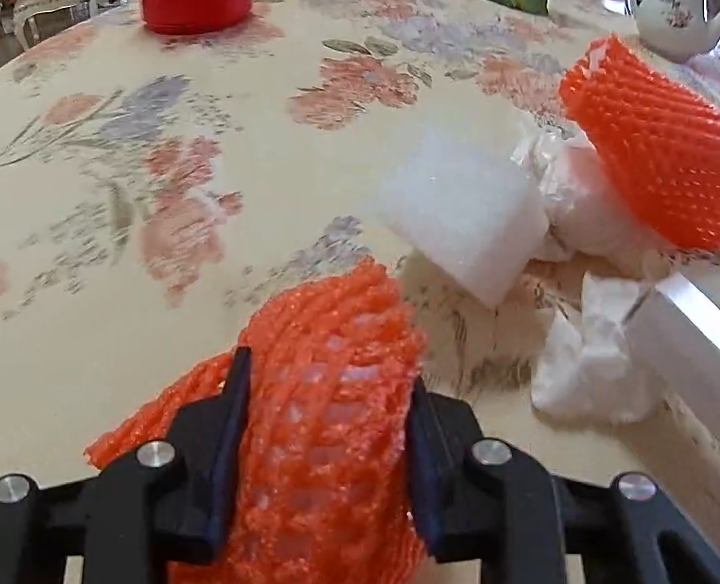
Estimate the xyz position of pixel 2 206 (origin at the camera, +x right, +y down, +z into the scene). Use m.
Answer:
(-0.232, -0.050, 0.255)

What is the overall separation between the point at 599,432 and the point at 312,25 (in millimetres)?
500

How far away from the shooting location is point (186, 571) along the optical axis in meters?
0.08

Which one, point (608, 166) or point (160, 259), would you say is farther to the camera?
point (160, 259)

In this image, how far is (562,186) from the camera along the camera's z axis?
234mm

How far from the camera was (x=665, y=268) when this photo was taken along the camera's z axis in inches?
7.92

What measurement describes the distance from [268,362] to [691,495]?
0.20 metres

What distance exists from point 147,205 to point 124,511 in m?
0.24

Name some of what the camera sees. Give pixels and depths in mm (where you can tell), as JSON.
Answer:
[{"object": "soft orange foam fruit net", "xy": [320, 515]}, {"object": "tabletop", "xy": [49, 196], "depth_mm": 266}]

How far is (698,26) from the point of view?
543mm

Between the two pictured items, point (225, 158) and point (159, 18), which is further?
point (159, 18)

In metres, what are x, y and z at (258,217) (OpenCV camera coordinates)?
(-0.056, -0.041, 0.269)

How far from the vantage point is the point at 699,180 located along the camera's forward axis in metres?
0.18

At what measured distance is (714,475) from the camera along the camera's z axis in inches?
6.97

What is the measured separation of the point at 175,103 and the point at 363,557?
36.8cm

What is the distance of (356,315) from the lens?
4.77 inches

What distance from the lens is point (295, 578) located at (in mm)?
80

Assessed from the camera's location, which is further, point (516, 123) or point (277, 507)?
point (516, 123)
